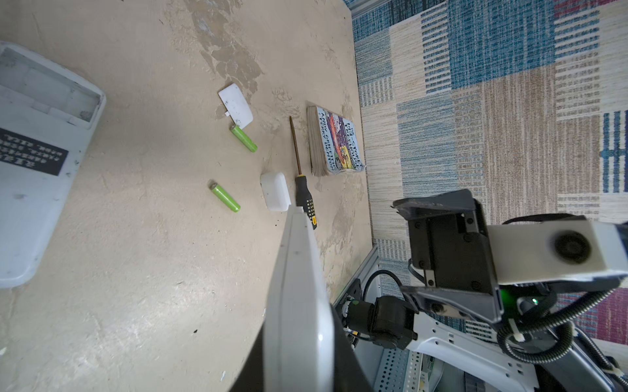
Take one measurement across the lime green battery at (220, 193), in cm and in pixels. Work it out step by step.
Physical size ≈ 4.4 cm
Edges: (211, 184), (238, 210)
Size in the image = √((238 - 211)² + (210 - 184)²) = 37 px
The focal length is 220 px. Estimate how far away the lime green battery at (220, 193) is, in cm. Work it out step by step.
Distance = focal length × physical size / size in the image = 220 × 4.4 / 37 = 26.2 cm
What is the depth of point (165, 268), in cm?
21.1
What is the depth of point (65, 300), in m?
0.16
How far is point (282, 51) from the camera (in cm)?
37.8
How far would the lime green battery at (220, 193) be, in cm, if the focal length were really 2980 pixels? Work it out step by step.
Distance = focal length × physical size / size in the image = 2980 × 4.4 / 37 = 354.4 cm
